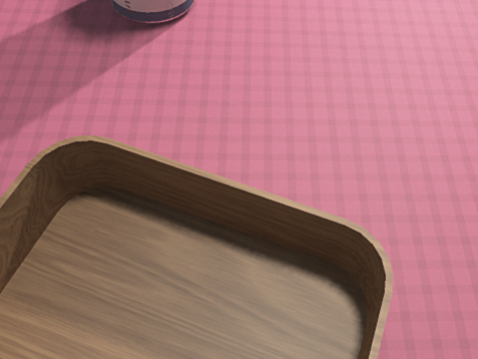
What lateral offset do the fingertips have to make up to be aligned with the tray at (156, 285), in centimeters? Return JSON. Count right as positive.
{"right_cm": -5}
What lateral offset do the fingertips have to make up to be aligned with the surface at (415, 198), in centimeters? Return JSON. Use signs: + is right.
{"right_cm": 7}
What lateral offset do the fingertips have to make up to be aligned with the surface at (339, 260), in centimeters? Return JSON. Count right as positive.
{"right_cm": 3}
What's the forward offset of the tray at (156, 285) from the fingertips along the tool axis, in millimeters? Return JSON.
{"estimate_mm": 126}
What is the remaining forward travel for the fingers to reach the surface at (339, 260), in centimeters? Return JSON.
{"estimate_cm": 14}
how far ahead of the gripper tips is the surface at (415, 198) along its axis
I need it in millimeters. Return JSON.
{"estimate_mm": 175}
